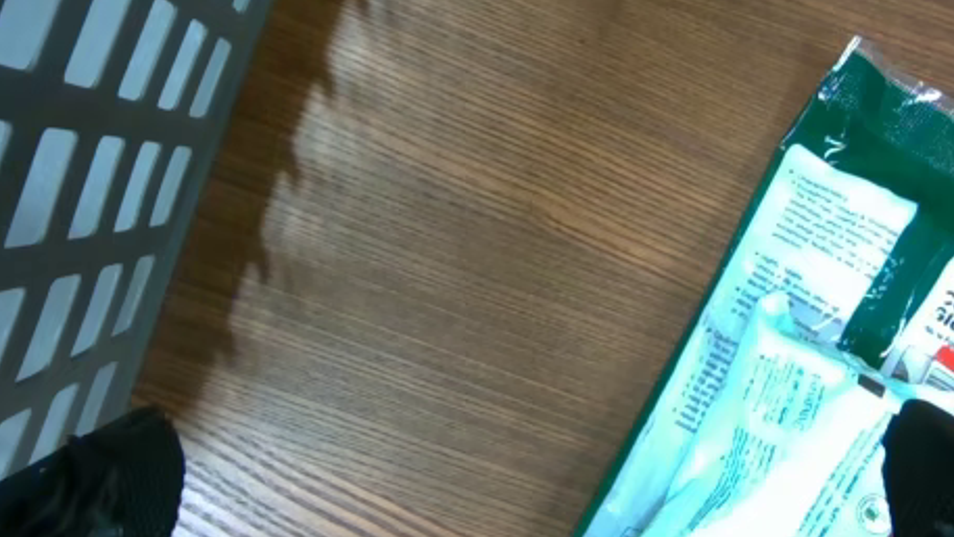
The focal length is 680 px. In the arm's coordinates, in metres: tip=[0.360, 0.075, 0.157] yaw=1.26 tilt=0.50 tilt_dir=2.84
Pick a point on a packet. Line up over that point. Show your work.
Packet: at (942, 247)
Spot straight below the gripper: (533, 308)
Error right in the picture ≈ 0.153 m
Error up in the picture ≈ 0.025 m
Picture right, in the arm's axes = (cos(yaw), sin(yaw)) = (cos(1.26), sin(1.26)) = (0.306, 0.952)
Picture up, in the arm's axes = (-sin(yaw), cos(yaw)) = (-0.952, 0.306)
Move = error right × picture right + error up × picture up = 0.153 × (0.306, 0.952) + 0.025 × (-0.952, 0.306) = (0.023, 0.153) m
Goal = tip + move = (0.360, 0.075) + (0.023, 0.153) = (0.383, 0.228) m
Length of the move = √(0.023² + 0.153²) = 0.155 m
Already lined up (within 0.02 m)? 0.155 ≥ 0.02, so no
